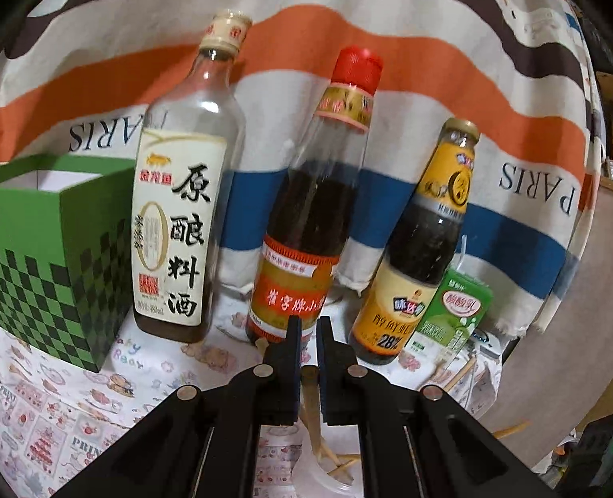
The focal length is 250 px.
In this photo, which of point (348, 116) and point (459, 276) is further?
point (459, 276)

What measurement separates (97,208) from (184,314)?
0.102 m

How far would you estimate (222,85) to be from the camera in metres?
0.127

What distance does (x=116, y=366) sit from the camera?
0.456 ft

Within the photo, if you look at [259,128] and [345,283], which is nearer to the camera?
[259,128]

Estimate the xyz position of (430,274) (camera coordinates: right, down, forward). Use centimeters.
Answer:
(10.5, 2.1, 18.9)

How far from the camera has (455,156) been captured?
165 millimetres

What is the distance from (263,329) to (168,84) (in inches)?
9.83

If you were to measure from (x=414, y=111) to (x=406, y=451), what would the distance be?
21.5 centimetres

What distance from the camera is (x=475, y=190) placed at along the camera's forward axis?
0.222 metres

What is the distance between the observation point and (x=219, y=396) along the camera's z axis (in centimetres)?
6.7

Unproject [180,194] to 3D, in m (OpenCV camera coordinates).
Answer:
(-0.077, -0.034, 0.135)

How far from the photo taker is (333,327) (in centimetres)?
26.8

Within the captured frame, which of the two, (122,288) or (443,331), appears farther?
(443,331)

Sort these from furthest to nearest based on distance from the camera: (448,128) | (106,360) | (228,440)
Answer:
(448,128) > (106,360) > (228,440)

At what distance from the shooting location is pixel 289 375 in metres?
0.080

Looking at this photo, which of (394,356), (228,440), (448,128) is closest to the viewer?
(228,440)

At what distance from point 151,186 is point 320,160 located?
11.3 cm

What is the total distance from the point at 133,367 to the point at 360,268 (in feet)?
0.718

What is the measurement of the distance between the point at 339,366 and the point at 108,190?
0.535 ft

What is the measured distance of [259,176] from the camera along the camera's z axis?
0.570 feet

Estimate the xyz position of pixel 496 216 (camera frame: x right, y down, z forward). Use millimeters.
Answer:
(238, -43, 239)

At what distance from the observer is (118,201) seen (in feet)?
0.433
